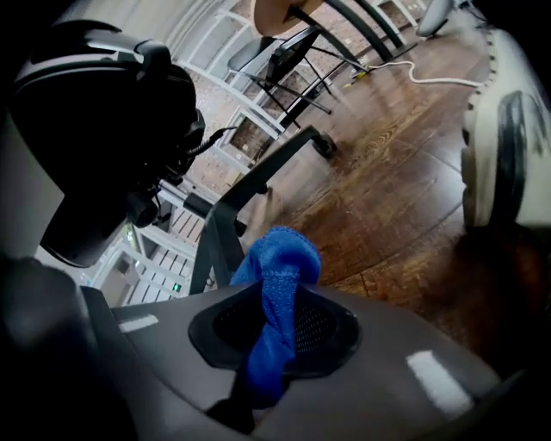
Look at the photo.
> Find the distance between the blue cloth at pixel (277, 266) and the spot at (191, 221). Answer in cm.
approx. 291.5 cm
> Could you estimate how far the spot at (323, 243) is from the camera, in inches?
approx. 7.8 in
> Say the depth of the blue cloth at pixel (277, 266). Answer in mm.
approx. 99 mm
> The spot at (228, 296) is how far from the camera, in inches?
approx. 2.7 in
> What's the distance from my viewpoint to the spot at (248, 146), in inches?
approx. 94.3 in
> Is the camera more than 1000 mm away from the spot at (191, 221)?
yes
